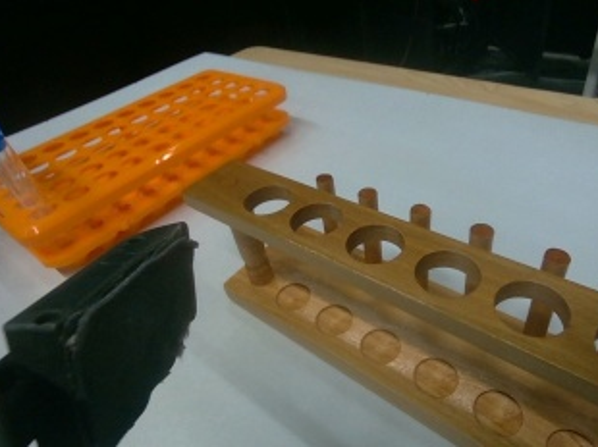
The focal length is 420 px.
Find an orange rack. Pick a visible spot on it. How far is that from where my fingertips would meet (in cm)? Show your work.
Where the fingertips would meet: at (387, 239), depth ≈ 11.2 cm
Orange rack: at (114, 170), depth ≈ 31.0 cm
Ahead = object depth − fingertip depth = 31.0 − 11.2 = 19.8 cm
Right of the fingertips ≈ -18.7 cm
Down from the fingertips ≈ -4.0 cm
Total distance = √(ahead² + right² + down²) = √(19.8² + (-18.7)² + (-4.0)²) = 27.5 cm
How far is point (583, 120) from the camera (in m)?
0.418
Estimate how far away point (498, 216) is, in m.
0.293
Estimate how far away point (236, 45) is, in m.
1.527
